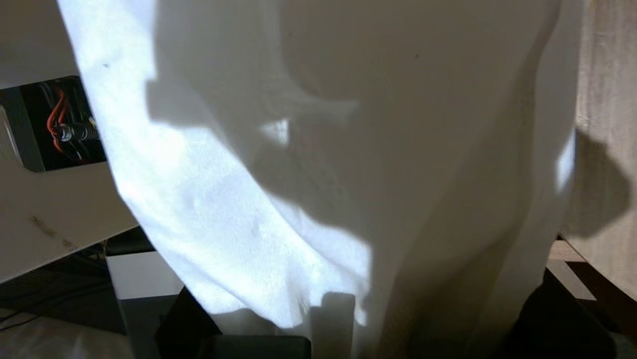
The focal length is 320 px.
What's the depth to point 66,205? 172 millimetres.
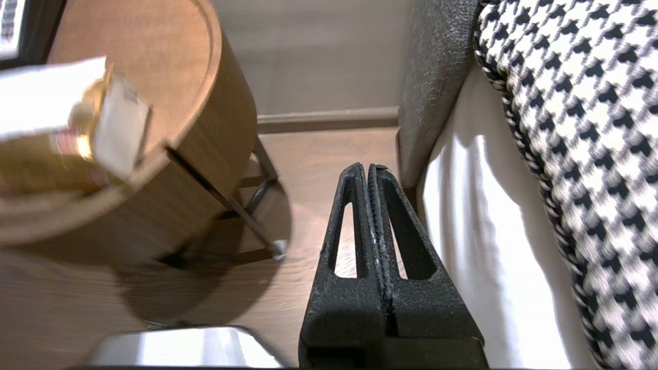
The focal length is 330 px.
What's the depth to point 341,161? 1044 millimetres.
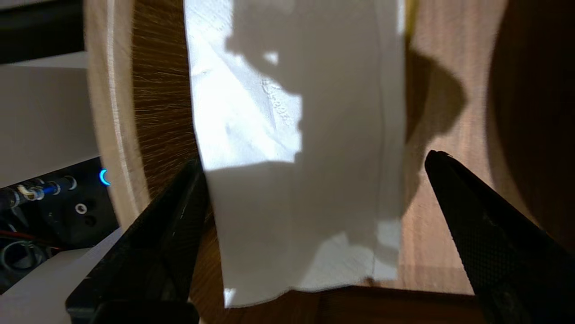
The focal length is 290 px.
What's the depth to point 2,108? 120 millimetres.
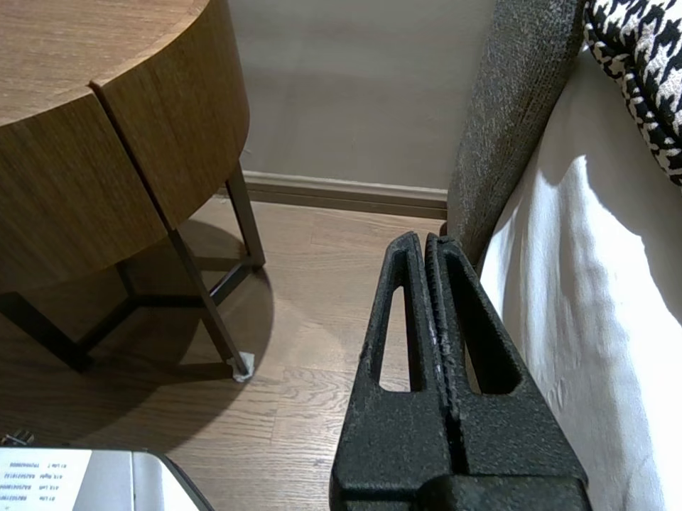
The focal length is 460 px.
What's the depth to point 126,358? 863 millimetres.
